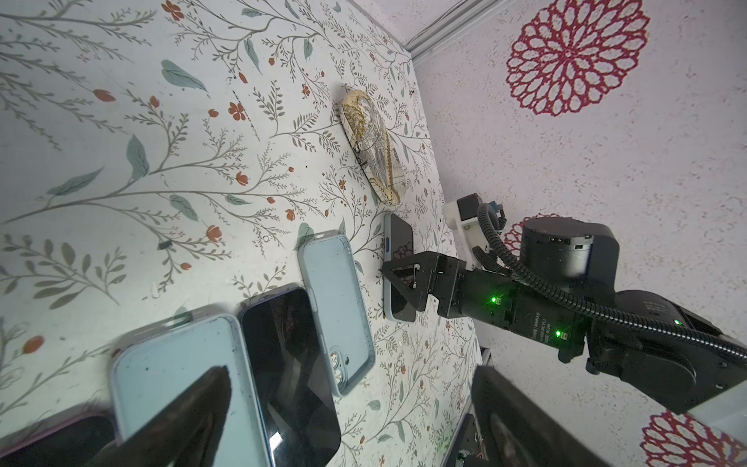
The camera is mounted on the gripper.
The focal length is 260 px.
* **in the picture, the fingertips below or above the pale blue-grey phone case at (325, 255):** below
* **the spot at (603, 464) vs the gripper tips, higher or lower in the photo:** lower
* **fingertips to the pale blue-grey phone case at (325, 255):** 7 inches
